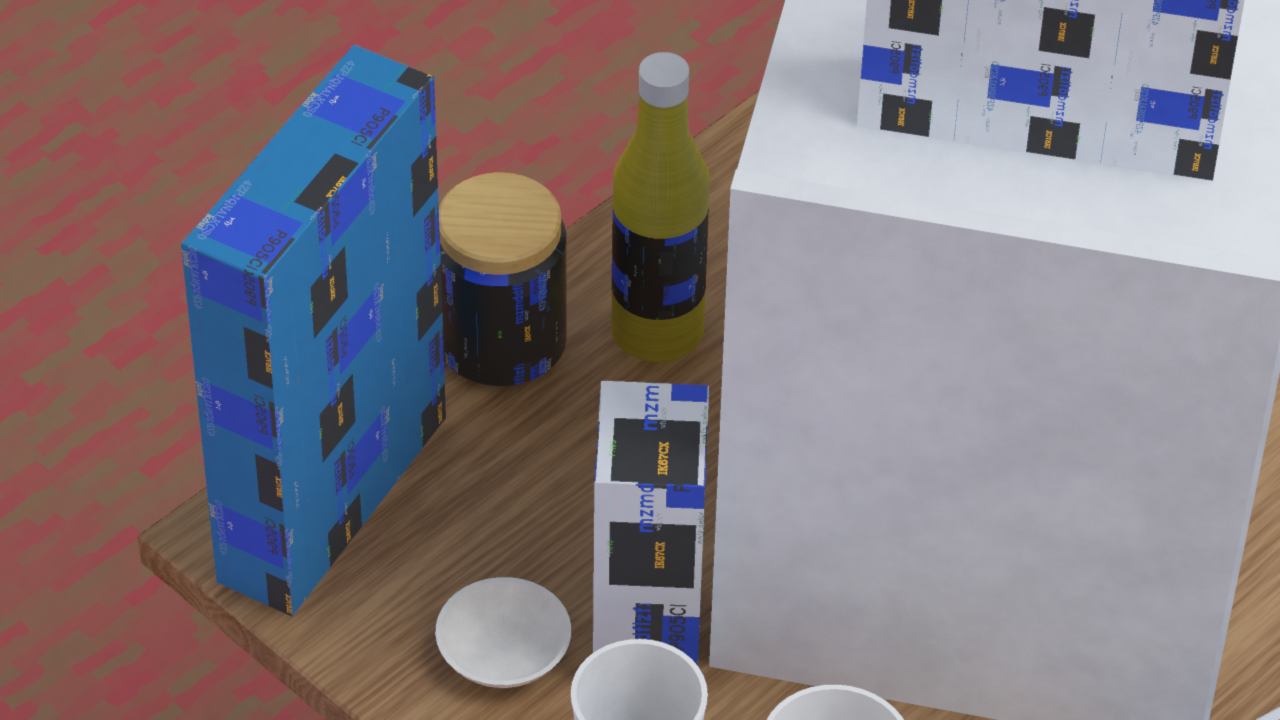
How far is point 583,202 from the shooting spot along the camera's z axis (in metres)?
3.906

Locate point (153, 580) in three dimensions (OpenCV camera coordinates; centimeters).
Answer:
(-43.8, 19.9, 358.7)

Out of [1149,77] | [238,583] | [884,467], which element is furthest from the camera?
[238,583]

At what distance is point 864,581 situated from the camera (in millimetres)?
2290

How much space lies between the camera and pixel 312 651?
2.386m

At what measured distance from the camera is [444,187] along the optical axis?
12.852 ft

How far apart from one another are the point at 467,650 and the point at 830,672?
218 mm

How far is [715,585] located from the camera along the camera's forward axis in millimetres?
2323

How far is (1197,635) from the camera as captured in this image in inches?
89.01

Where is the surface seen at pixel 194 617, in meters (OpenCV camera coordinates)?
(-0.398, 0.230, 3.559)

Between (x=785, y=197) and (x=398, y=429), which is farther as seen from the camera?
(x=398, y=429)

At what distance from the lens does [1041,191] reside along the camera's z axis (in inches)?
81.76

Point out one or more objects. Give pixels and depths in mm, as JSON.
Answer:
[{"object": "bottle", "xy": [660, 222], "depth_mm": 2446}, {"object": "jar", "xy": [502, 279], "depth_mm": 2450}]

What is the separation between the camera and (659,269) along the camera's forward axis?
8.130ft

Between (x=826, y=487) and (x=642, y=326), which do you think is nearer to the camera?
(x=826, y=487)

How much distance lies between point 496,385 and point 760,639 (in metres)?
0.277

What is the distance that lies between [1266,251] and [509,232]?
57.0cm

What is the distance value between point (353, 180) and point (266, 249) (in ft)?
0.246
